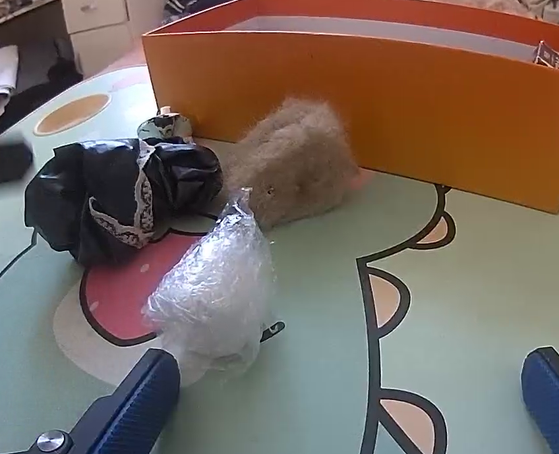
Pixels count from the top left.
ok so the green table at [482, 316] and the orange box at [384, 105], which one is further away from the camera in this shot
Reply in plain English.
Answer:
The orange box is more distant.
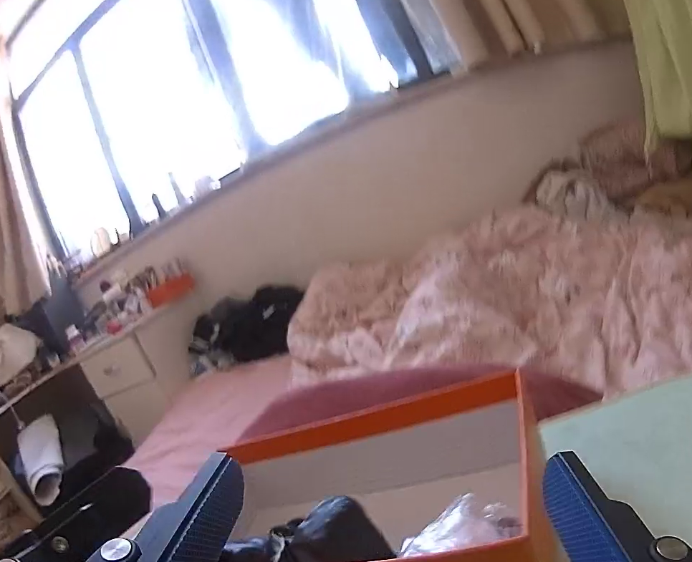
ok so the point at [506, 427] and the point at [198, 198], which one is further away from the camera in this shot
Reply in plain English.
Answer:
The point at [198, 198] is more distant.
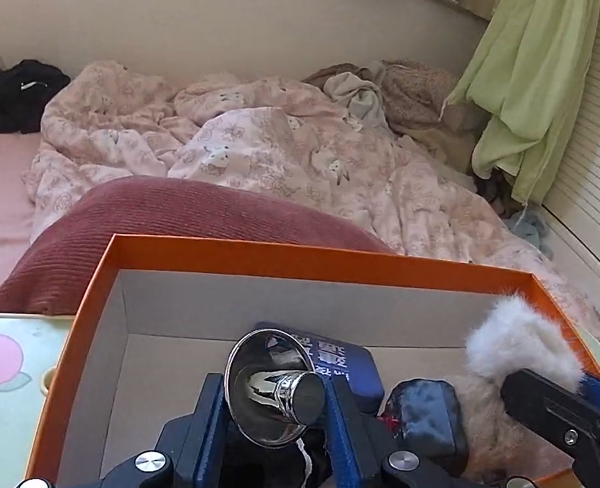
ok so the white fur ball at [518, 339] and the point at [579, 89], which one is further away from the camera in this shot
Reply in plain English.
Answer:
The point at [579, 89] is more distant.
